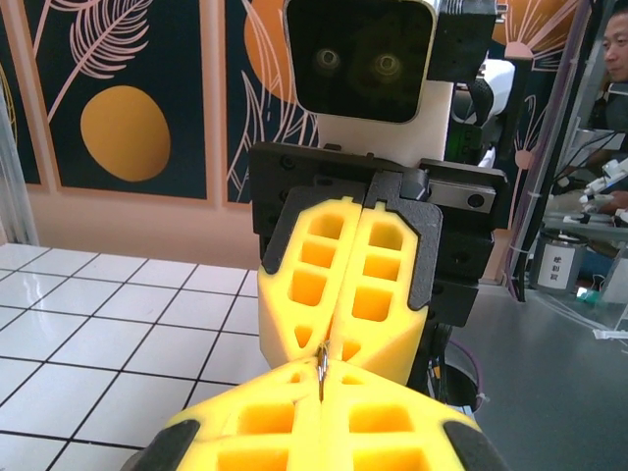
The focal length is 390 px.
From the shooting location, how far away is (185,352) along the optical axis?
20.81 inches

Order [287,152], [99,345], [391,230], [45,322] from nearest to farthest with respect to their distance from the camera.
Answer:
1. [391,230]
2. [287,152]
3. [99,345]
4. [45,322]

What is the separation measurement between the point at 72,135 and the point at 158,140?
175 mm

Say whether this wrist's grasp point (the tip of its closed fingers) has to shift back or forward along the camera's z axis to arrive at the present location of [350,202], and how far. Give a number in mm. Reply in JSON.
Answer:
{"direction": "forward", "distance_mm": 38}

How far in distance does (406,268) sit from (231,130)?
2.175ft

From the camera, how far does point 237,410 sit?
2.76 inches

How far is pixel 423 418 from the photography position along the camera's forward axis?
65 mm

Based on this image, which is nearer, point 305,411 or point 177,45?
point 305,411

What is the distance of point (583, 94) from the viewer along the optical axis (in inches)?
23.60

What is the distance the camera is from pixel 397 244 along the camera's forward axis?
0.125 metres

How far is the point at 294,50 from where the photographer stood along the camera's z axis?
123 millimetres

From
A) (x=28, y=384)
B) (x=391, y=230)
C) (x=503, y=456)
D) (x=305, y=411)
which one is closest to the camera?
(x=305, y=411)

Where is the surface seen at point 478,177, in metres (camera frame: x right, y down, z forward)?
(0.064, -0.023, 0.150)

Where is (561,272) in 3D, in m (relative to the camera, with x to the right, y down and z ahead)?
(0.458, 0.064, 0.706)

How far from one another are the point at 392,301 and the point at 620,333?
0.713 m

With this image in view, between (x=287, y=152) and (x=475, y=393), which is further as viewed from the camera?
(x=475, y=393)

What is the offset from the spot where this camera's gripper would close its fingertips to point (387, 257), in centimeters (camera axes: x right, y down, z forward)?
(2.1, -2.8, 2.4)

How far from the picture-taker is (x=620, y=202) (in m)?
1.122

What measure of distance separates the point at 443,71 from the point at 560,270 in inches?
28.65

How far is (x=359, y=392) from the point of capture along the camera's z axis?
74mm

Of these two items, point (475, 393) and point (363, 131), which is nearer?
point (363, 131)

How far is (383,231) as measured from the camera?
127mm

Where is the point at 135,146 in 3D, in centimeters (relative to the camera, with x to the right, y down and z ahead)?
(-34.1, -17.6, 74.6)

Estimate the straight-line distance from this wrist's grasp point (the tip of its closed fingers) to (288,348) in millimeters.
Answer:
11

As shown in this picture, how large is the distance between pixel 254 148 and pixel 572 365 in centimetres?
61.3

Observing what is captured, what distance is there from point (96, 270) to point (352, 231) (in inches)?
28.15

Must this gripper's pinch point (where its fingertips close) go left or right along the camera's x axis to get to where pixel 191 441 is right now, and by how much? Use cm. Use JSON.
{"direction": "left", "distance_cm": 2.0}
